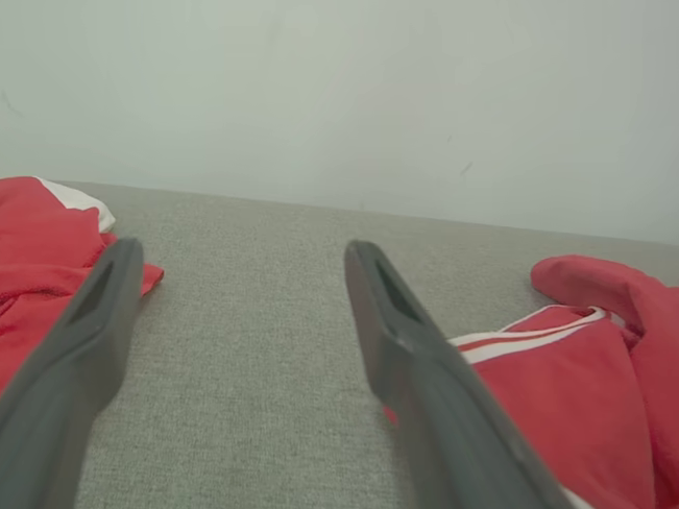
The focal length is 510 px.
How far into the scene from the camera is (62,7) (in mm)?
517

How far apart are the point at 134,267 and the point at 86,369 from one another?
1.01 inches

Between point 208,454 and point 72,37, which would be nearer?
point 208,454

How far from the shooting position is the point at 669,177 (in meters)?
0.737

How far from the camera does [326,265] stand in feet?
1.239

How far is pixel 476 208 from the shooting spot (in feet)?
2.353

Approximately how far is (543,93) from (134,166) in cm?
51.1

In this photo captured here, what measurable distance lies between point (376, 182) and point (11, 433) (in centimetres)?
63.8

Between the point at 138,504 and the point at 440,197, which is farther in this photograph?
the point at 440,197

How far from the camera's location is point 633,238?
77.3cm

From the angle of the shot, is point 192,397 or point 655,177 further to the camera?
point 655,177

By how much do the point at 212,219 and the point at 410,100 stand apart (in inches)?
13.08

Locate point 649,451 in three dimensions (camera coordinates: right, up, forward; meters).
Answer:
(0.126, -0.081, 0.237)

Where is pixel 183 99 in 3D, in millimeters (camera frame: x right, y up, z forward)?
(-188, 191, 589)

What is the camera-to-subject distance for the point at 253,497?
0.703ft

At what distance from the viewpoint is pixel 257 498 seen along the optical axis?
21.5 centimetres

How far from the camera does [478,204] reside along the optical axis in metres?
0.716

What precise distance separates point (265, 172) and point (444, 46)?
0.255m

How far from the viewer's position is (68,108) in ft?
1.866

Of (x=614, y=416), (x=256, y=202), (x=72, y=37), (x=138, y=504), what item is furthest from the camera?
(x=72, y=37)

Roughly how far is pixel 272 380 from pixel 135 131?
1.487 feet

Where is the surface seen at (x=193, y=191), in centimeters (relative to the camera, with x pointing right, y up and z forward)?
(-19.0, 8.4, 64.4)

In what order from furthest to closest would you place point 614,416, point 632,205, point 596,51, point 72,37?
point 632,205 → point 596,51 → point 72,37 → point 614,416
